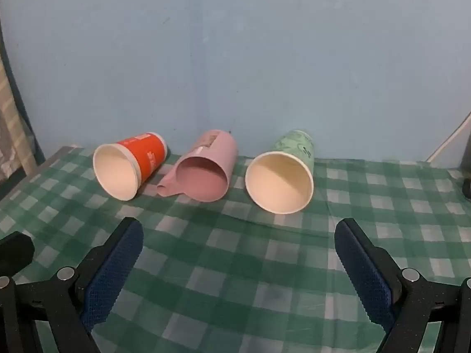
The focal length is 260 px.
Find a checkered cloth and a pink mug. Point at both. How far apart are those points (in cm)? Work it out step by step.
Checkered cloth: at (239, 318), depth ~ 19.8 cm
Pink mug: at (200, 176), depth ~ 36.7 cm
Offset in the image plane ~ 13.0 cm
Depth offset = 36.7 - 19.8 = 16.9 cm
Total distance = sqrt(offset in the image plane**2 + depth offset**2) = sqrt(13.0**2 + 16.9**2) = 21.3 cm
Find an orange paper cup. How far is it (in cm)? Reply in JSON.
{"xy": [115, 172], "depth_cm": 35.2}
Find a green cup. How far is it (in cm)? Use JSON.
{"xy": [278, 177], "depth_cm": 36.1}
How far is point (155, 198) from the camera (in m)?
0.352
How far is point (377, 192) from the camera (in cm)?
34.8
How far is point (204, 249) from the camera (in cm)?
27.2
